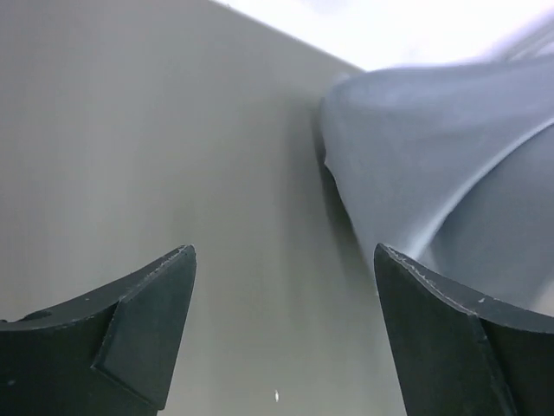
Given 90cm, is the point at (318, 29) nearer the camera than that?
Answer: Yes.
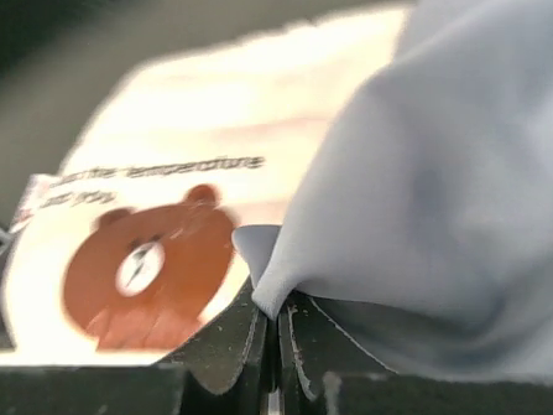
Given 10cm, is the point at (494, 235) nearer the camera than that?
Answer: No.
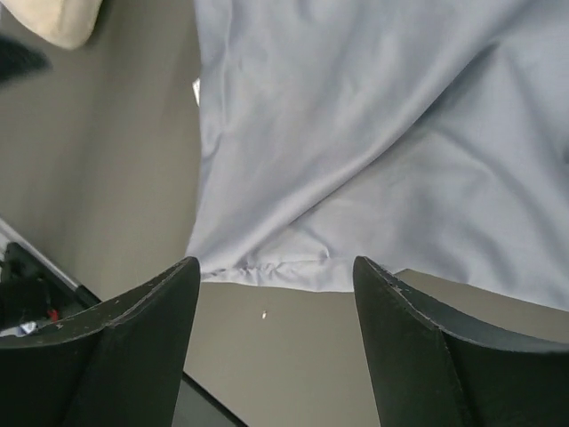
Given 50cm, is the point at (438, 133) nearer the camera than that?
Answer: Yes.
